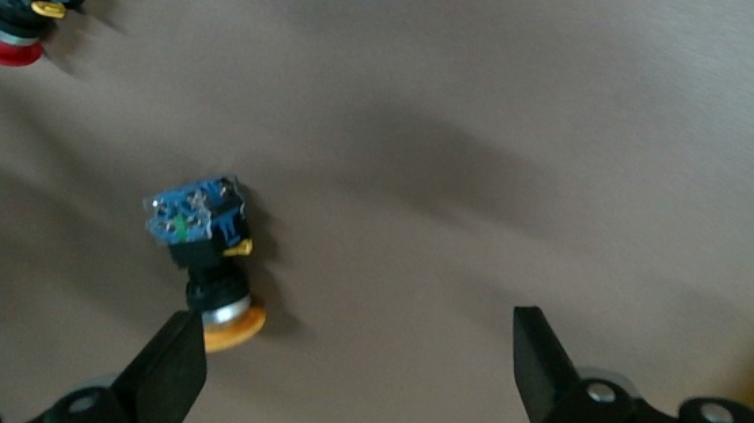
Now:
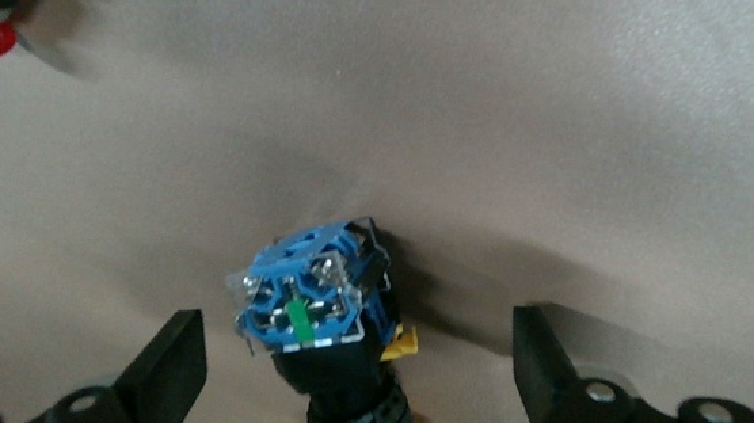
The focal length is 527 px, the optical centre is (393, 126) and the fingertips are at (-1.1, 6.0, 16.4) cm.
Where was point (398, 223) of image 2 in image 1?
[253, 180]
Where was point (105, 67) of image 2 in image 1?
[92, 73]
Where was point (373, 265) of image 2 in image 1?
[230, 202]
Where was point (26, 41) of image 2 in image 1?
[47, 53]
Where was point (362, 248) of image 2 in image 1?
[226, 192]
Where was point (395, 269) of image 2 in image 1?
[247, 207]
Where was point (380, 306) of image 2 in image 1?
[231, 226]
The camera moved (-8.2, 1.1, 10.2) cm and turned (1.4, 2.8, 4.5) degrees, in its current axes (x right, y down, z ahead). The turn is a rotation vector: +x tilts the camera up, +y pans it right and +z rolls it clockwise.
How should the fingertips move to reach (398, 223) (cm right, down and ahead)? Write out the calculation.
In image 1: (253, 180)
Lens distortion: small
Corrected for the turn = (253, 180) rotated by (-1.4, -2.8, -4.5) degrees = (230, 206)
Disparity in x = 230 - 398 = -168 px
Pixels from centre = 230 - 393 = -163 px
Depth = (focal length × move right - pixels from centre × move ahead) / disparity = (527 × (-8.2) - (-163) × 10.2) / (-168) = (-4321.4 - (-1662.6)) / (-168) = -2658.8 / (-168) = 15.8 cm
Right of the camera = (x - centre x) × depth / focal length = (398 - 393) × 15.8 / 527 = 0.1 cm
Down from the camera = (y - centre y) × depth / focal length = (223 - 126) × 15.8 / 527 = 2.9 cm
From the fingertips = (right, down, depth) - fingertips = (0.1, 2.9, 15.8) - (-1.1, 6.0, 16.4) = (1.2, -3.1, -0.6) cm
Is that point where the fingertips would close? no
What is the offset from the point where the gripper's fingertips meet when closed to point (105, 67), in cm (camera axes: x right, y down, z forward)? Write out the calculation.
In image 1: (92, 73)
Lens distortion: small
Corrected for the turn = (92, 73) rotated by (-1.4, -2.8, -4.5) degrees = (55, 110)
Disparity in x = 55 - 105 = -50 px
Pixels from centre = 55 - 393 = -338 px
Depth = (focal length × move right - pixels from centre × move ahead) / disparity = (527 × (-8.2) - (-338) × 10.2) / (-50) = (-4321.4 - (-3447.6)) / (-50) = -873.8 / (-50) = 17.5 cm
Right of the camera = (x - centre x) × depth / focal length = (105 - 393) × 17.5 / 527 = -9.6 cm
Down from the camera = (y - centre y) × depth / focal length = (67 - 126) × 17.5 / 527 = -2.0 cm
From the fingertips = (right, down, depth) - fingertips = (-9.6, -2.0, 17.5) - (-1.1, 6.0, 16.4) = (-8.5, -8.0, 1.1) cm
Is that point where the fingertips would close? no
